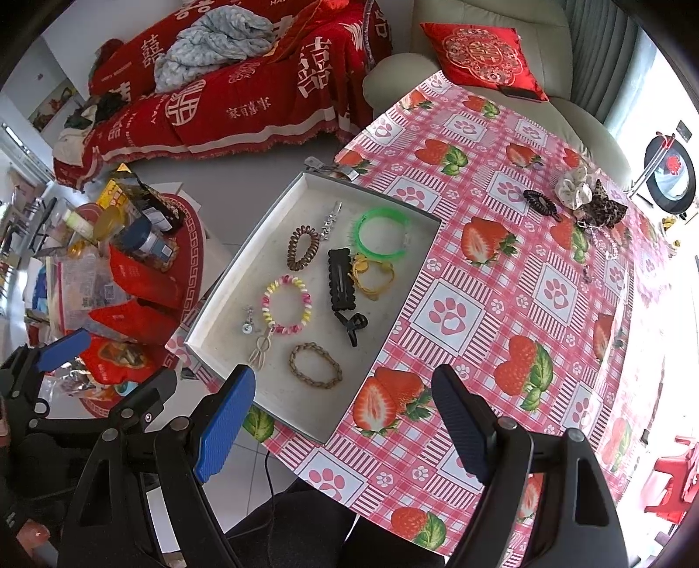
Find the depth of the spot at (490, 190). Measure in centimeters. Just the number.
35.0
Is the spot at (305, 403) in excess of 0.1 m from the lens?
yes
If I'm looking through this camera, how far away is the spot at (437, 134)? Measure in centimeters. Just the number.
40.3
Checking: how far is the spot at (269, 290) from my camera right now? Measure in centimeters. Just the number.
32.4
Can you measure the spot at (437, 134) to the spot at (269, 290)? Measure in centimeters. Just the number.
39.9
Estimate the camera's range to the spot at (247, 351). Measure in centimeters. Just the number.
30.9
